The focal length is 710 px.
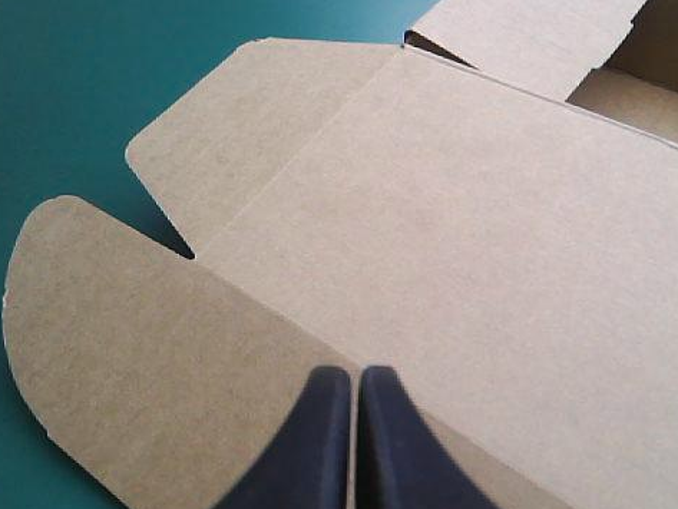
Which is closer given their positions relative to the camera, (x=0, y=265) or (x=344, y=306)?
(x=344, y=306)

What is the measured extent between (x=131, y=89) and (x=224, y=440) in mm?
352

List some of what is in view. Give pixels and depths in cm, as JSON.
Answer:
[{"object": "box", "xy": [505, 265], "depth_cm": 31.5}]

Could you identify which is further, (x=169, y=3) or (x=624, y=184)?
(x=169, y=3)

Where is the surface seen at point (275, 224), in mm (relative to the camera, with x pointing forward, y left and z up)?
(343, 31, 15)

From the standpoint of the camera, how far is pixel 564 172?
34.5cm

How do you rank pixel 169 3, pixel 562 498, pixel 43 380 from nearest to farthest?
pixel 562 498, pixel 43 380, pixel 169 3

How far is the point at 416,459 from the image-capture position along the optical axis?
0.292ft

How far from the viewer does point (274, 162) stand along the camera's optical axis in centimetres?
36.8

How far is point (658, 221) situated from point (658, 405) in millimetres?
92

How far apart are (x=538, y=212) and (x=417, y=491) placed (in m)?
0.27

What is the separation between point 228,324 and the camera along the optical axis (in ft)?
1.00

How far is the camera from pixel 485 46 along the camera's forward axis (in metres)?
0.41

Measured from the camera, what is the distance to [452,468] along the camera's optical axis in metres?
0.09

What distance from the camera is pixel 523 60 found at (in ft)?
1.34

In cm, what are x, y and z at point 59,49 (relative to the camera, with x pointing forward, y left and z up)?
(59.1, 23.3, 17.1)

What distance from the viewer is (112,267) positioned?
1.113ft

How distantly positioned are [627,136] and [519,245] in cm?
9.3
